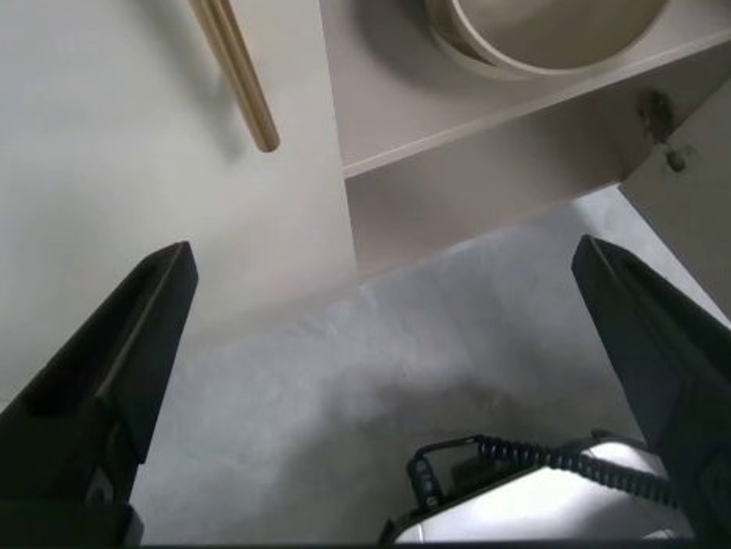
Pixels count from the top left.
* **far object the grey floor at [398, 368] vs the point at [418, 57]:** grey floor at [398, 368]
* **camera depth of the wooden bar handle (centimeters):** 18.8
